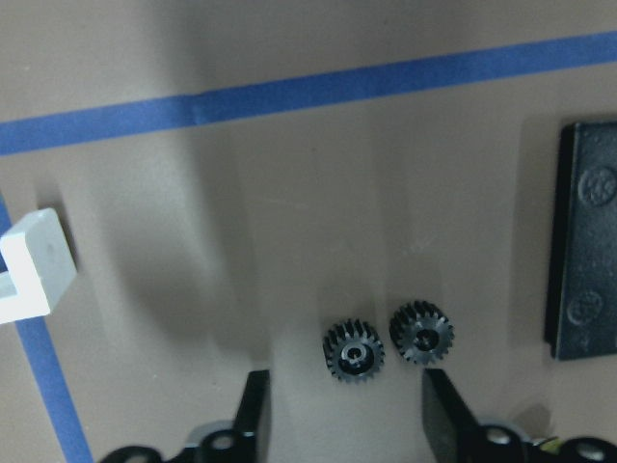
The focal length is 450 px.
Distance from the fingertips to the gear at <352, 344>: 1.7 cm.
